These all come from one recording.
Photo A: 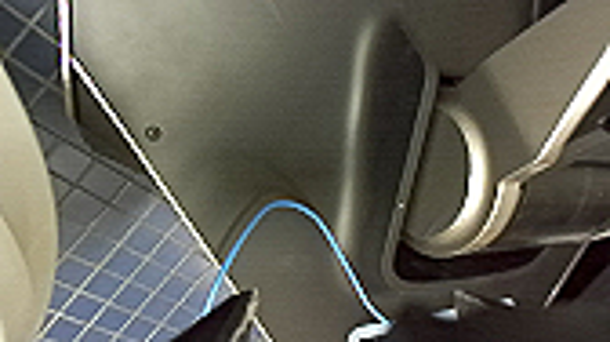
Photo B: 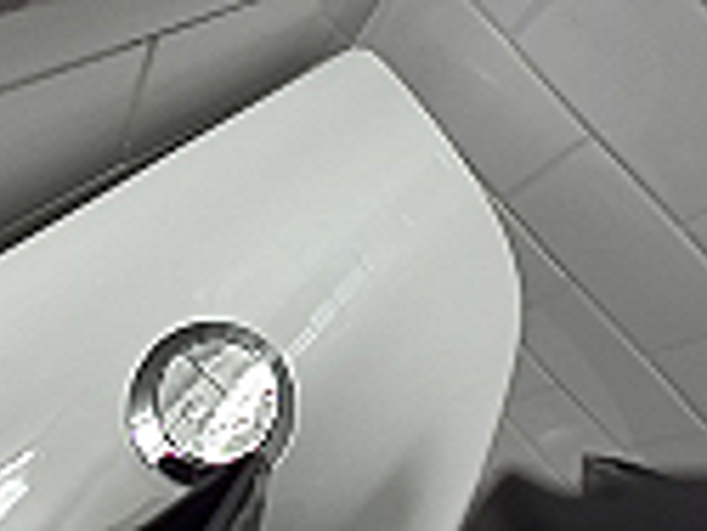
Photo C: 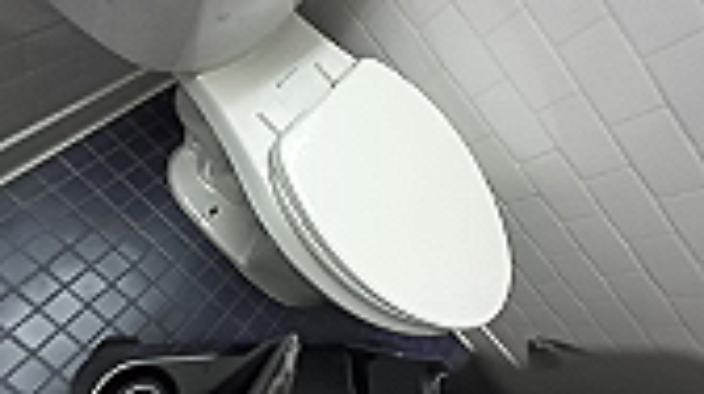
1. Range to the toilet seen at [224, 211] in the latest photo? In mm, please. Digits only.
832
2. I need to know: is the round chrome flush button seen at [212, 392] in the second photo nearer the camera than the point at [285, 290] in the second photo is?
Yes
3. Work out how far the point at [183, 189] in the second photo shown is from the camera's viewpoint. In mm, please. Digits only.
245
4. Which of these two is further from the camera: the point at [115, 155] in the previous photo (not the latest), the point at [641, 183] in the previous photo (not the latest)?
point at [641, 183] in the previous photo (not the latest)
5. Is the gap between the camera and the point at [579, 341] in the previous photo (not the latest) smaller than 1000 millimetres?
Yes
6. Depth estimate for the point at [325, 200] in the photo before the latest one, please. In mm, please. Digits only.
287
